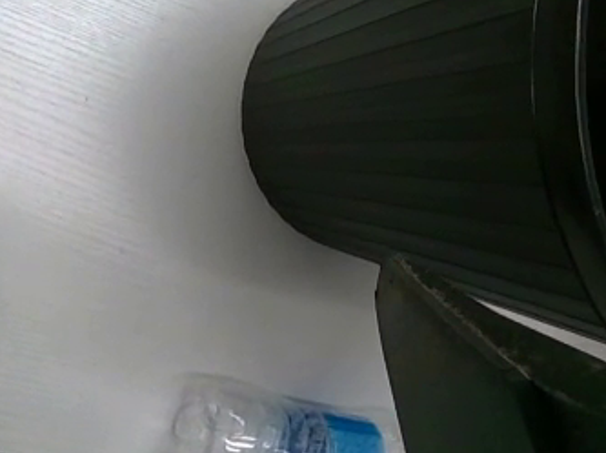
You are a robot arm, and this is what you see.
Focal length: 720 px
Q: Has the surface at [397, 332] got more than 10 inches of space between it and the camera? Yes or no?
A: no
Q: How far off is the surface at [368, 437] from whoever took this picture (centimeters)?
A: 46.5 centimeters
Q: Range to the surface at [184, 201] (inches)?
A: 17.4 inches
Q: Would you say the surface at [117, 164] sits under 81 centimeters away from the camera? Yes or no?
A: yes
